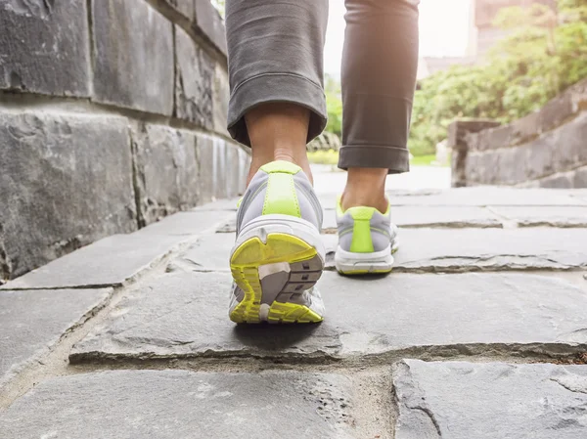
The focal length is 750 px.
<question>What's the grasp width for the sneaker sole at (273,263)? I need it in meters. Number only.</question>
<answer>0.095</answer>
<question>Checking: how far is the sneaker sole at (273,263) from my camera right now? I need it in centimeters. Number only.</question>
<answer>78.1</answer>
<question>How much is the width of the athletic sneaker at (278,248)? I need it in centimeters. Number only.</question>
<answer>9.9</answer>
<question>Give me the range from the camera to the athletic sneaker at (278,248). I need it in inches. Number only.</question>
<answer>30.4</answer>
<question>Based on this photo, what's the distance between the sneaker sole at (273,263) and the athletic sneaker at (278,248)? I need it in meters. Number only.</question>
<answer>0.018</answer>
